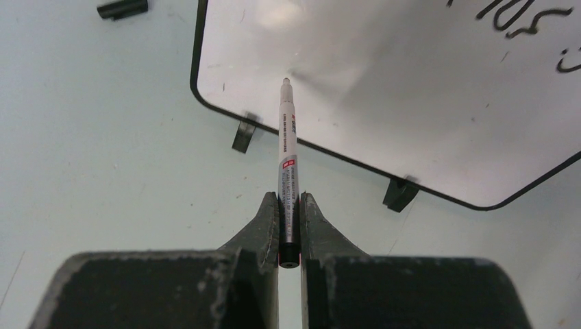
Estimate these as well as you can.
is the spot at pixel (148, 211) closer than 4.2 inches to the camera
1) Yes
2) No
2) No
is the spot at pixel (39, 230) closer than 4.4 inches to the camera
1) Yes
2) No
2) No
is the spot at pixel (149, 22) closer than 4 inches to the camera
1) No
2) Yes
1) No
is the spot at pixel (285, 92) closer than 3 inches to the camera
1) Yes
2) No
2) No
is the spot at pixel (343, 178) closer than 4.4 inches to the camera
1) Yes
2) No
2) No
